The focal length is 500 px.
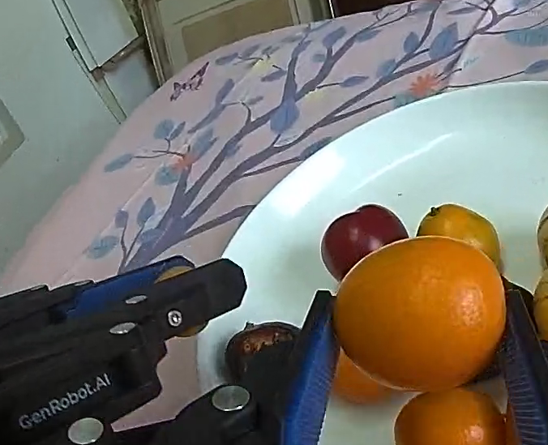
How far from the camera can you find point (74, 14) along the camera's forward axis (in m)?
1.309

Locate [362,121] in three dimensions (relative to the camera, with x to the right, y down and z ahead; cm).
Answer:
(6.7, -7.7, 37.3)

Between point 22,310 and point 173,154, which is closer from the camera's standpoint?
point 22,310

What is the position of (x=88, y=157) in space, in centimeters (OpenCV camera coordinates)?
(-56.2, -17.6, 141.4)

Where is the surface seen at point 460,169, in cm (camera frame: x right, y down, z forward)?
(10.4, -3.0, 26.6)

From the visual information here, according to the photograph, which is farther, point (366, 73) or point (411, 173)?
point (366, 73)

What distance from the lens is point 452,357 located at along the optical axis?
0.330 feet

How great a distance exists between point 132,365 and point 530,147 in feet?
0.759

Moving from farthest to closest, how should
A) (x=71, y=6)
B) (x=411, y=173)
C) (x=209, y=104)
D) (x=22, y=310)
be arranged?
(x=71, y=6)
(x=209, y=104)
(x=411, y=173)
(x=22, y=310)

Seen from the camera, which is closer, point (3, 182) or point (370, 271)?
point (370, 271)

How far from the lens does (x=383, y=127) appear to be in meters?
0.292

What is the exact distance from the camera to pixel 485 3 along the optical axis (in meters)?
0.404

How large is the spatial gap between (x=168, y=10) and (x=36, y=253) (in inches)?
42.52

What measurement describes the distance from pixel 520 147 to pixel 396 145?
0.243 ft

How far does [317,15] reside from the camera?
1.103 meters

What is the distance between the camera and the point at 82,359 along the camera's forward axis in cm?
10.6

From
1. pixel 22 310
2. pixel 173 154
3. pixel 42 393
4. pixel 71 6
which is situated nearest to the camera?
pixel 42 393

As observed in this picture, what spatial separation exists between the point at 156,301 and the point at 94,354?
0.140ft

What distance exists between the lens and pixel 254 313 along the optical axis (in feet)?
0.828

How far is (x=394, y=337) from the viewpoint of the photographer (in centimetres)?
10.4

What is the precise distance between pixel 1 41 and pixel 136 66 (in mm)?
474

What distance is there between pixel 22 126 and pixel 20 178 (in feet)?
0.450

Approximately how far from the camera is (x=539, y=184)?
232 millimetres
